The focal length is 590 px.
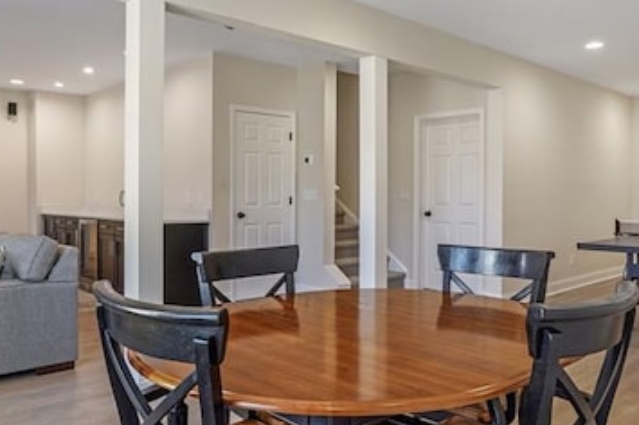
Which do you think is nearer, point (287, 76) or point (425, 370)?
point (425, 370)

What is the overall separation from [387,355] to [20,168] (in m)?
7.98

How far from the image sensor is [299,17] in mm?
4037

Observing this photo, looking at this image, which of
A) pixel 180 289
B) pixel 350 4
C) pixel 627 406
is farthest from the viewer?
pixel 180 289

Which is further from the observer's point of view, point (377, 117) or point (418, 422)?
point (377, 117)

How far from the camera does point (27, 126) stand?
8.20 metres

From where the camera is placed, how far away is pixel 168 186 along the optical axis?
21.8 ft

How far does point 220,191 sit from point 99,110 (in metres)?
3.26

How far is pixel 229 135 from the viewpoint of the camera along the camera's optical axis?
611 centimetres

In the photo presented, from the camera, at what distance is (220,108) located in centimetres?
602

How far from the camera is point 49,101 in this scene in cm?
819

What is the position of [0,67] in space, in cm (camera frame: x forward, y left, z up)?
(663, 366, 166)

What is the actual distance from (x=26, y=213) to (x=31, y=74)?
2.14m

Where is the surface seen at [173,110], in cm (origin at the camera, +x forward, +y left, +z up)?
(661, 165, 115)

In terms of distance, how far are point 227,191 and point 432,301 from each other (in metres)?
4.00

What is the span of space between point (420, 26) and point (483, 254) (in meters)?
3.02

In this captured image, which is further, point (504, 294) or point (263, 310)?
point (504, 294)

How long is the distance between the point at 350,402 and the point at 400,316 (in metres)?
0.88

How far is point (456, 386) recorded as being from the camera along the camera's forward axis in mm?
1329

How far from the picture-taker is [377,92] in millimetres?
4671

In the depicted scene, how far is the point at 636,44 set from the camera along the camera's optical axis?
5795mm

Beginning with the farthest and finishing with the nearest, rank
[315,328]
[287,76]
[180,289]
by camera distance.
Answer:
[287,76] → [180,289] → [315,328]

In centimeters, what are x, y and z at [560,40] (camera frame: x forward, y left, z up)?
(566, -226, 161)
